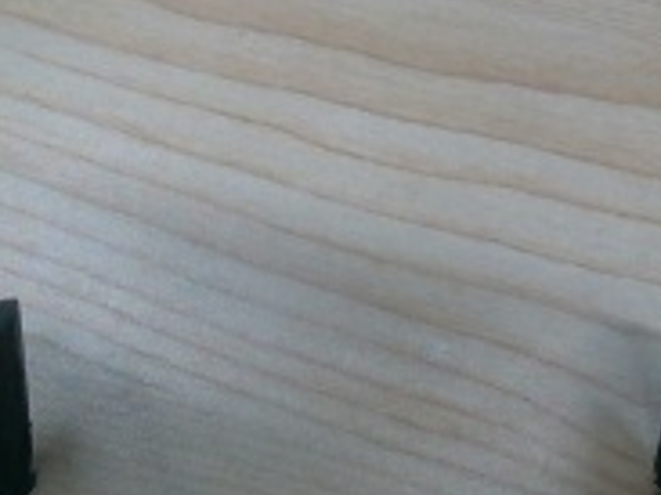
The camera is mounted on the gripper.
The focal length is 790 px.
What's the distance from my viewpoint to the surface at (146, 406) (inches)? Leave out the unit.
4.0
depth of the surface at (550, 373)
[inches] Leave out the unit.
4.3
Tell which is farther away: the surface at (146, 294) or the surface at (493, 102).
surface at (493, 102)
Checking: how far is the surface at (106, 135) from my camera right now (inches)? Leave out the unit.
4.9
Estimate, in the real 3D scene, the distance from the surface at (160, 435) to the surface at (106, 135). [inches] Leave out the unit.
2.0
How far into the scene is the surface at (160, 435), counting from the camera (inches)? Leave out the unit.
3.9
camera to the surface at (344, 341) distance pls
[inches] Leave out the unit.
4.3
